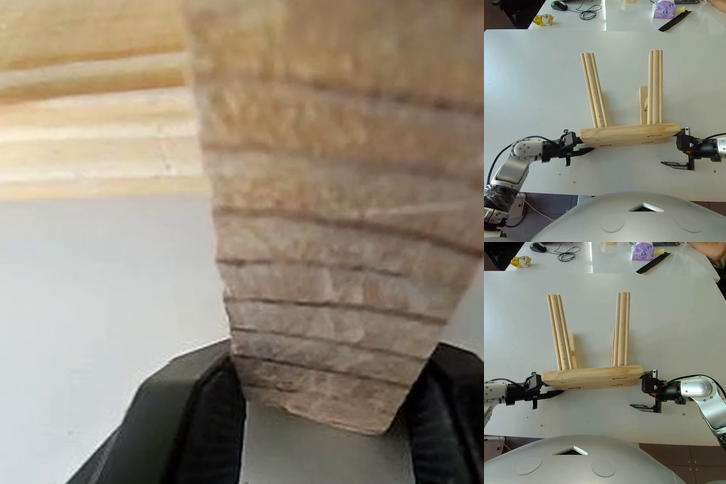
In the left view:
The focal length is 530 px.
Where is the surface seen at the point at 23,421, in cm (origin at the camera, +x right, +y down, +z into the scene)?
(-4.2, 3.5, 10.5)

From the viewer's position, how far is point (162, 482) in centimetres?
5.9

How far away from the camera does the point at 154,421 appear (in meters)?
0.066

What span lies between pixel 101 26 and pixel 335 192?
9.0 centimetres

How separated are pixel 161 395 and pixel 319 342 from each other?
2.2cm

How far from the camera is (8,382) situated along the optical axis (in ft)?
0.363

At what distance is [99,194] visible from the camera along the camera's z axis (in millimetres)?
133

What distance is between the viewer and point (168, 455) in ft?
0.200

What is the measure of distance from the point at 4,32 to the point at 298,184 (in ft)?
0.339

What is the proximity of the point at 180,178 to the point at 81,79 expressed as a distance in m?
0.028

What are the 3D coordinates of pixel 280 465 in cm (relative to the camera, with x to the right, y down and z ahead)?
(0.7, 3.9, 8.9)

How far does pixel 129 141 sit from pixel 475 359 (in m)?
0.082

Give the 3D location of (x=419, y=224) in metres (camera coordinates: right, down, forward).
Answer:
(0.018, -0.002, 0.054)

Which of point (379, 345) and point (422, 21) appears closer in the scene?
point (422, 21)

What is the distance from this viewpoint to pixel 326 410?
8.4 centimetres

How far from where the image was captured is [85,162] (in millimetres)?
124

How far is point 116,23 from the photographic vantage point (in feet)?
0.411

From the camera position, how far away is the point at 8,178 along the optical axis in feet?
0.429

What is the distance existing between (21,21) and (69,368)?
3.02 inches
